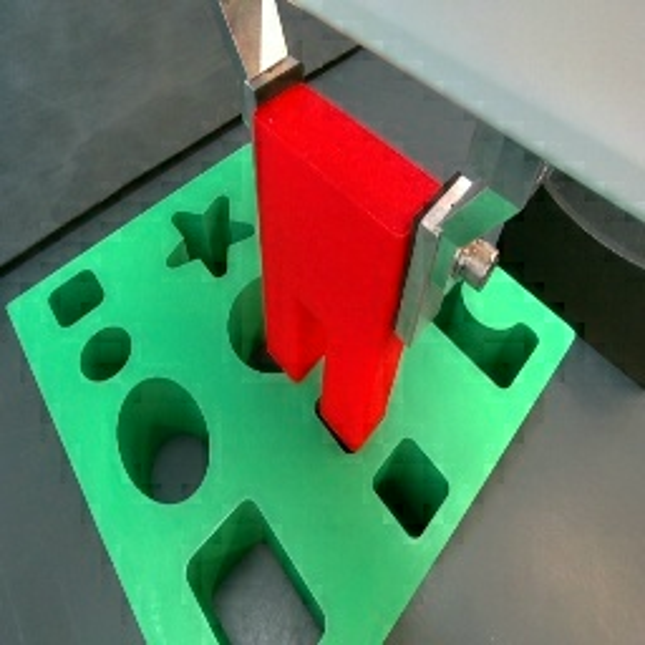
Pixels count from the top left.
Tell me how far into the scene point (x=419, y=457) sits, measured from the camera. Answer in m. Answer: The depth is 0.191 m.
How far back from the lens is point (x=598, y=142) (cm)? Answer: Estimated at 6.1 cm.
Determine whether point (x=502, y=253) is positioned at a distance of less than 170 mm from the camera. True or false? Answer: False
